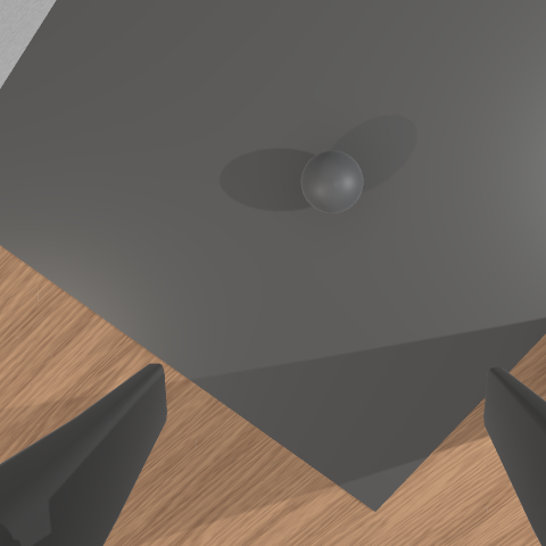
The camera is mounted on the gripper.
In the tool frame, what's the up/down move from the current aim to point <178, 31>? In cm, please. Reply in plain English. Answer: Point <178, 31> is 13.2cm up.
Can you tell me how I should move the hand, sideways, vertically and forward or back, to get to point <514, 56>? In cm, please. Reply in plain English. Answer: Go 12.9cm to the right, 11.6cm up and 27.2cm forward.
Relative to the gripper, how far over to the left or right is point <178, 31>? In cm, please. Reply in plain English. Answer: Close to 10.2cm to the left.
What is the forward (approach-axis) distance from the jaw tips to point <178, 31>? In cm, please. Reply in plain English. Answer: 27.0cm in the pointing direction.
